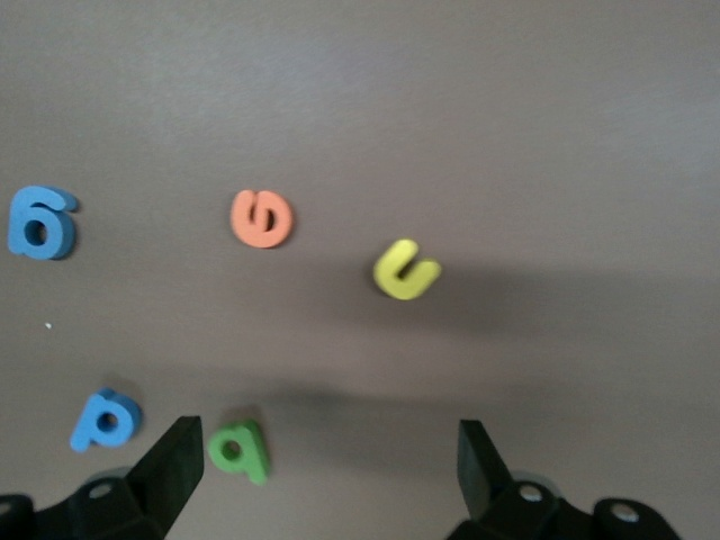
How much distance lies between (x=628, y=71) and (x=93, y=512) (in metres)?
0.243

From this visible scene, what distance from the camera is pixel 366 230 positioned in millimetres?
200

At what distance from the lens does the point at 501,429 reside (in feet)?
0.722

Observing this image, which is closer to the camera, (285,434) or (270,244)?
(270,244)

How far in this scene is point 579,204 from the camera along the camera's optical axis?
0.198 meters

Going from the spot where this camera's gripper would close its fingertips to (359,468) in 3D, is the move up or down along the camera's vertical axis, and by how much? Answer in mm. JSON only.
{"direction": "down", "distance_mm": 42}

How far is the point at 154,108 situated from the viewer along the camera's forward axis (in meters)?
0.190

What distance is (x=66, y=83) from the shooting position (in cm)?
18.8

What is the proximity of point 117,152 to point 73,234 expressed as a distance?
0.144 ft

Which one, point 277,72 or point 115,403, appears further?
point 115,403

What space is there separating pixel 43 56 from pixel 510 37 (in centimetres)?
20.1

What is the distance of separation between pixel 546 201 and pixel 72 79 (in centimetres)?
21.7

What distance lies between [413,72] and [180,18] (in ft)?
0.333

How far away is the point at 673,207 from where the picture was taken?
0.198 meters

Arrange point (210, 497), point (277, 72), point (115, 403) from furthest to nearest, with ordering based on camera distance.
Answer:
point (210, 497) → point (115, 403) → point (277, 72)

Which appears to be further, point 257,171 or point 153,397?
point 153,397

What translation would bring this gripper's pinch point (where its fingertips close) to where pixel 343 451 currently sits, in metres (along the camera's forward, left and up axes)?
(0.059, -0.001, -0.033)

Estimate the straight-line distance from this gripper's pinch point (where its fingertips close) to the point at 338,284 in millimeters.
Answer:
68

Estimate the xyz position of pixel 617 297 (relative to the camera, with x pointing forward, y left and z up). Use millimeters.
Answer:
(207, -122, -12)

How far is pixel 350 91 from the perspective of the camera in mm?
189

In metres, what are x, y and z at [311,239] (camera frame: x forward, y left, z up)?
(0.201, 0.024, 0.015)

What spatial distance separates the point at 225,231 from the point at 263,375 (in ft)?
0.238

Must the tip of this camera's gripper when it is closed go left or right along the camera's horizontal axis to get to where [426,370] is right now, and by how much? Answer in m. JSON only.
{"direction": "right", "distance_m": 0.042}

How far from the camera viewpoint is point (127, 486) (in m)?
0.109

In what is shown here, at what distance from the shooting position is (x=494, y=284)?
0.674 ft

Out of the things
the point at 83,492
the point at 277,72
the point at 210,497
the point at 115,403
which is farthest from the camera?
the point at 210,497

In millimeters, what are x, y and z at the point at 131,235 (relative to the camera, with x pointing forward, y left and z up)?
(201, 108, 17)
